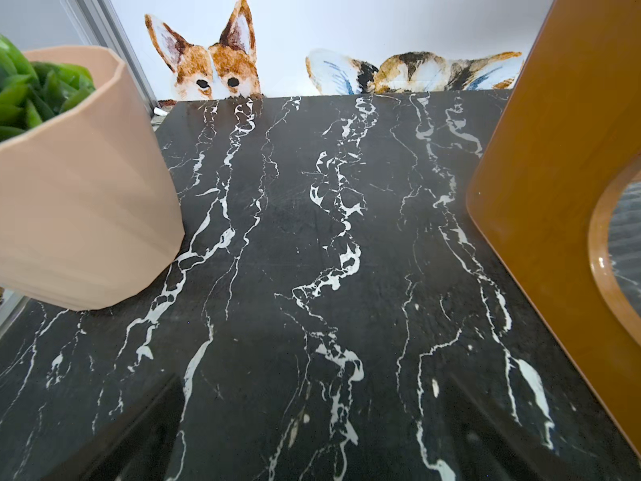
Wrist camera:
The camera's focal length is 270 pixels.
What depth would a depth sensor at the camera report for pixel (458, 190)? Measure in inches. Leave out the unit. Answer: 10
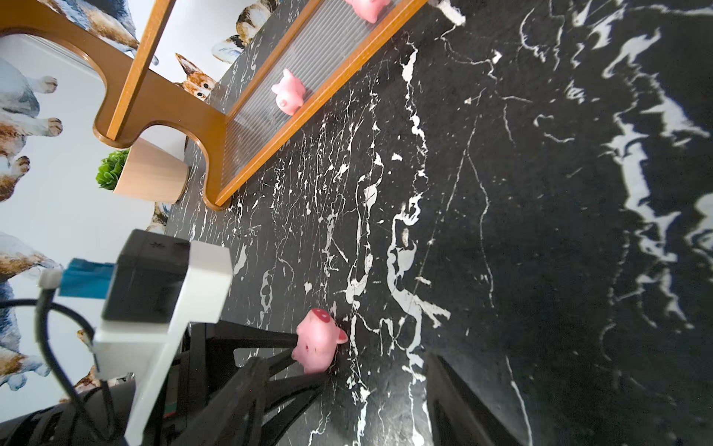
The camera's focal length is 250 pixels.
What depth would a depth sensor at the camera report for pixel (416, 386)? Measure in inches. Leave out the unit. Answer: 6
